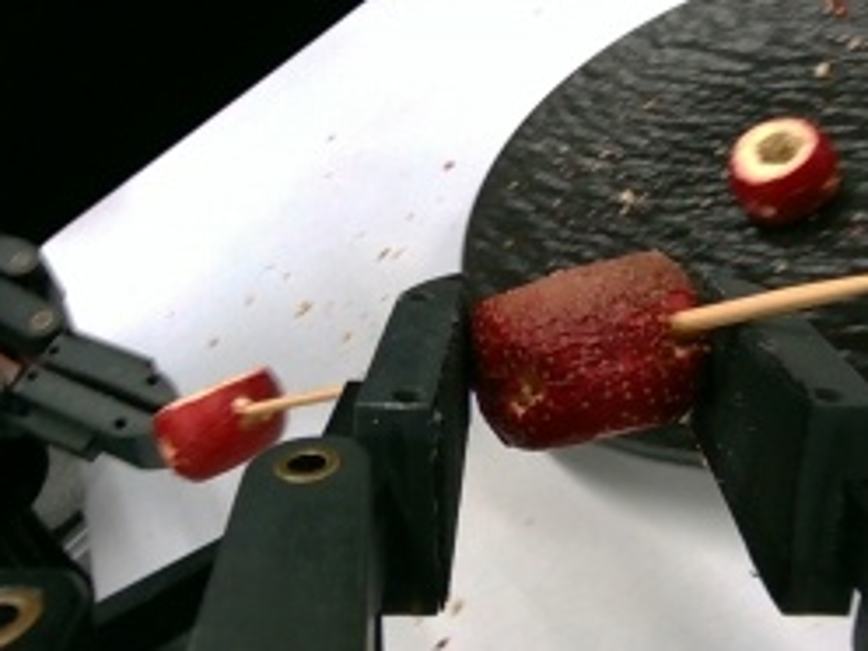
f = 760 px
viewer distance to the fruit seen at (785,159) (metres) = 0.225
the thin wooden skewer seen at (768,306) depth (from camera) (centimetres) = 8.9
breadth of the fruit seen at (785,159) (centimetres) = 2.8
